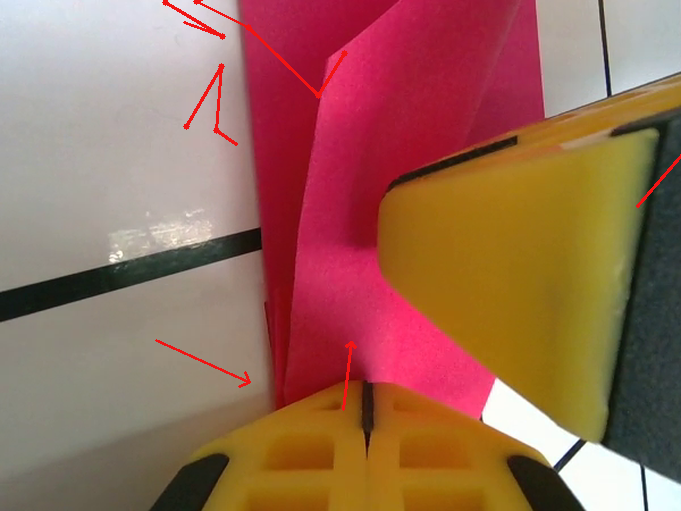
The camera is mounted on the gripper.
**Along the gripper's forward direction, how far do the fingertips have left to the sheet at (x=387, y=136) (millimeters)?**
22 mm.

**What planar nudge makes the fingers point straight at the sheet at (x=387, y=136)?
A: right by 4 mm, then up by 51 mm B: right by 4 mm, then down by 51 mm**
A

